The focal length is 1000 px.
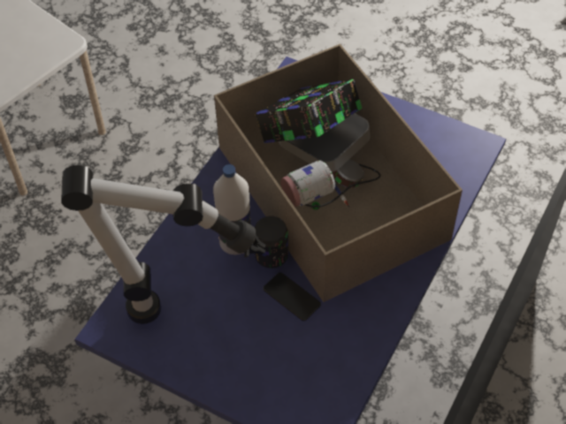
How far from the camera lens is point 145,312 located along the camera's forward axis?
252.0 cm

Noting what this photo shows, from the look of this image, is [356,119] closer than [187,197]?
No

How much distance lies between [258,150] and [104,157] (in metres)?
1.002

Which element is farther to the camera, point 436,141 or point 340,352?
point 436,141

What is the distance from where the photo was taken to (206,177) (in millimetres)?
2818

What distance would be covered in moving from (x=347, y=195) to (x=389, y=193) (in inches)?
4.66

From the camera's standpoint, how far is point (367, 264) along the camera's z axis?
99.95 inches

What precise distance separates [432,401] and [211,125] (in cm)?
135.3

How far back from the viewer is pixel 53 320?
3275mm

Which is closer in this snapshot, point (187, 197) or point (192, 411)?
point (187, 197)

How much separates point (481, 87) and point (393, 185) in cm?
123.3

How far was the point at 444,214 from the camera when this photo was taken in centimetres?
254.9

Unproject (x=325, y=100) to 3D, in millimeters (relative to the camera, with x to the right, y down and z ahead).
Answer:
(111, -296, 2637)

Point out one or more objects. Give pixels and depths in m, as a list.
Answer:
- jar [308, 184]: 2.545 m

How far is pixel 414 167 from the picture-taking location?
2693 mm

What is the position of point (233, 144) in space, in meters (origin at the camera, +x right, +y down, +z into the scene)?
(-0.137, -0.186, 2.734)

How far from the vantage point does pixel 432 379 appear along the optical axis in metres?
3.128

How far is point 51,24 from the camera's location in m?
3.440
